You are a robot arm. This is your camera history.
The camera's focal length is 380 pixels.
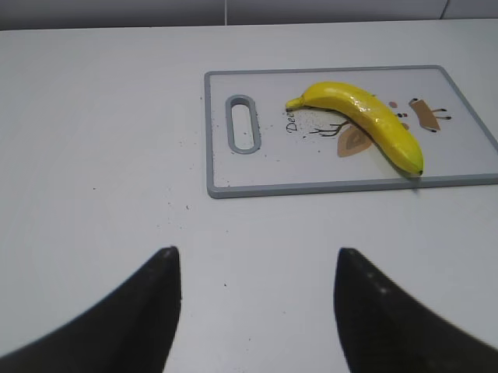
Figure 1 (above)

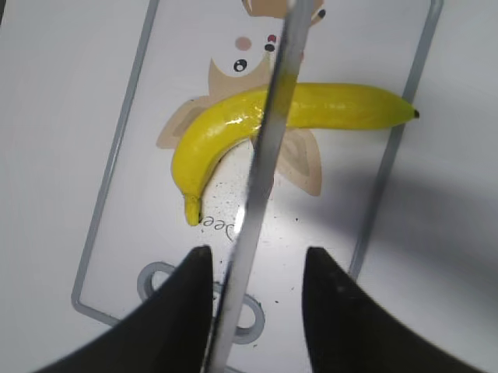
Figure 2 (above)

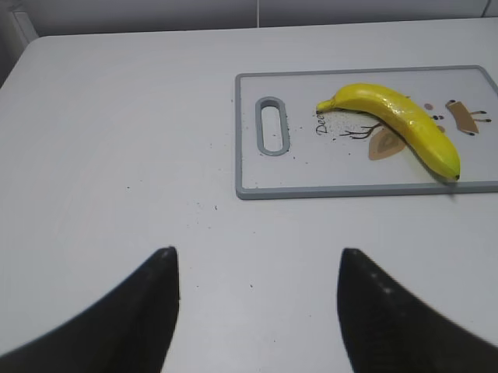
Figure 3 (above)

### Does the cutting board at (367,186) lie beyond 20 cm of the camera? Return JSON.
{"answer": true}

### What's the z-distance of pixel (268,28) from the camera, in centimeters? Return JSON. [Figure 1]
{"answer_cm": 64.4}

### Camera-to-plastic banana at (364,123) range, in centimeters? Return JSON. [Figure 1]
{"answer_cm": 47.2}

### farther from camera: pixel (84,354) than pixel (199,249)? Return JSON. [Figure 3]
{"answer": false}

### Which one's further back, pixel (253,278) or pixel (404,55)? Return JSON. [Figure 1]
{"answer": "pixel (404,55)"}

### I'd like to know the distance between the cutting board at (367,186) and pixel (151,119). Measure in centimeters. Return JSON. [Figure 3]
{"answer_cm": 28.4}

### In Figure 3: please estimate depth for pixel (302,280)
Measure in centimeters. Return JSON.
{"answer_cm": 35.7}

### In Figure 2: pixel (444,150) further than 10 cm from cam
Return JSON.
{"answer": true}

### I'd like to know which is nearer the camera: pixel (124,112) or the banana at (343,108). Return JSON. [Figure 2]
{"answer": "banana at (343,108)"}

